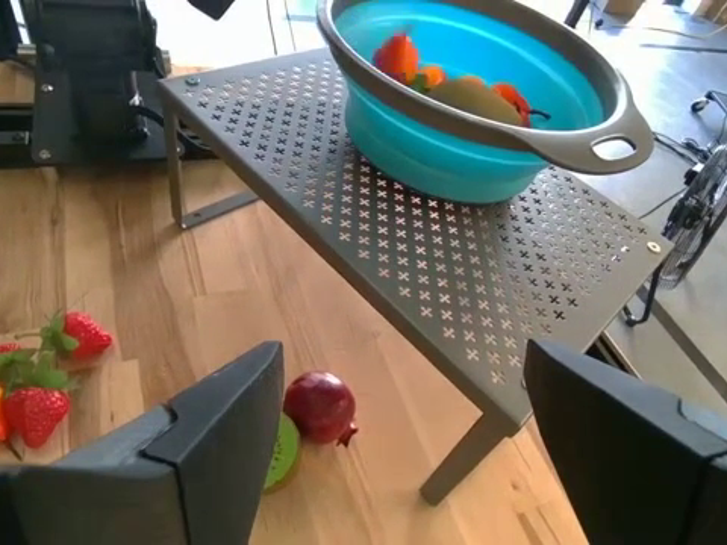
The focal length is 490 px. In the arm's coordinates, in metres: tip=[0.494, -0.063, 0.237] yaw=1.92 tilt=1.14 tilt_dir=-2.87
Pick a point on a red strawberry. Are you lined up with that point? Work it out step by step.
Red strawberry: pixel (35, 406)
Where the gripper would land if it went straight down: below the image
Offset right in the image ≈ -0.174 m
Offset up in the image ≈ 0.080 m
Image right, in the arm's axes = (cos(yaw), sin(yaw)) = (cos(1.92), sin(1.92)) = (-0.342, 0.940)
Image up, in the arm's axes = (-sin(yaw), cos(yaw)) = (-0.940, -0.342)
Move = offset right * image right + offset up * image up = -0.174 * (-0.342, 0.940) + 0.080 * (-0.940, -0.342) = (-0.016, -0.191) m
Target = tip + move = (0.494, -0.063) + (-0.016, -0.191) = (0.478, -0.254) m
Length of the move = sqrt((-0.016)^2 + (-0.191)^2) = 0.192 m
Lined up (within 0.02 m)? 0.192 >= 0.02, so no
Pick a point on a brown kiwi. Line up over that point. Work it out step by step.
Brown kiwi: pixel (464, 93)
Where the gripper would land if it went straight down: below the image
Offset right in the image ≈ 0.062 m
Offset up in the image ≈ 0.247 m
Image right, in the arm's axes = (cos(yaw), sin(yaw)) = (cos(1.92), sin(1.92)) = (-0.342, 0.940)
Image up, in the arm's axes = (-sin(yaw), cos(yaw)) = (-0.940, -0.342)
Move = offset right * image right + offset up * image up = 0.062 * (-0.342, 0.940) + 0.247 * (-0.940, -0.342) = (-0.253, -0.026) m
Target = tip + move = (0.494, -0.063) + (-0.253, -0.026) = (0.241, -0.089) m
Length of the move = sqrt((-0.253)^2 + (-0.026)^2) = 0.254 m
Lined up before moving (within 0.02 m)? 0.254 >= 0.02, so no
